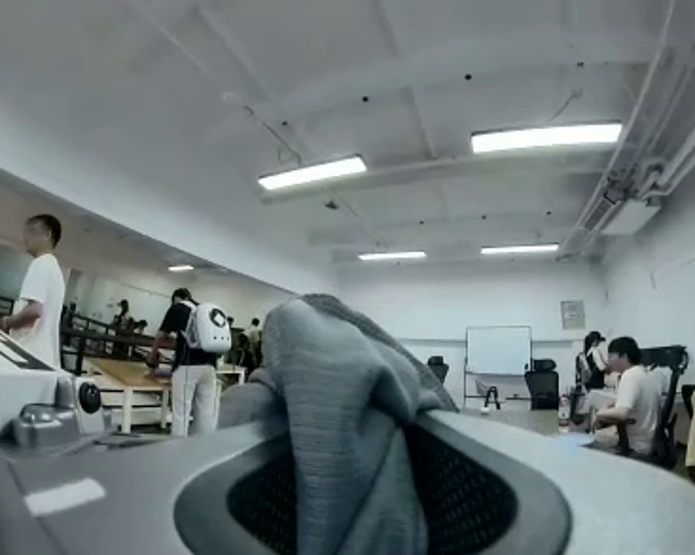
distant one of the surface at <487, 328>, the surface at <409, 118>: the surface at <487, 328>
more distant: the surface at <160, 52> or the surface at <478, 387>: the surface at <478, 387>
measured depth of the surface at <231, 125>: 3.05 m
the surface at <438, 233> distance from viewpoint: 4.84 m
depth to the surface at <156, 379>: 2.13 m
